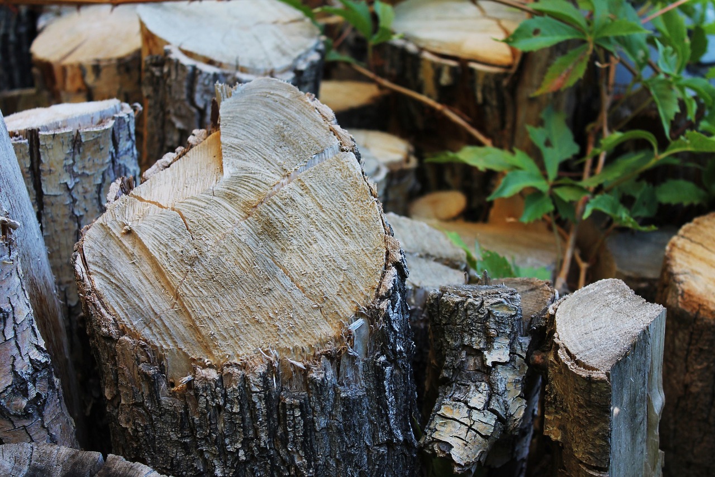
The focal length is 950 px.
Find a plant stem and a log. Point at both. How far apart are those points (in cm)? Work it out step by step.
Plant stem: pixel (424, 102), depth ≈ 123.1 cm
Log: pixel (474, 374), depth ≈ 71.5 cm
Difference in the image plane ≈ 27.8 cm
Depth difference = 123.1 − 71.5 = 51.6 cm
Distance = √(difference in the image plane² + depth difference²) = √(27.8² + 51.6²) = 58.6 cm
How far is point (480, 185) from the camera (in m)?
1.278
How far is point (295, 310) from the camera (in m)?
0.664
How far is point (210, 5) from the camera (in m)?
1.137
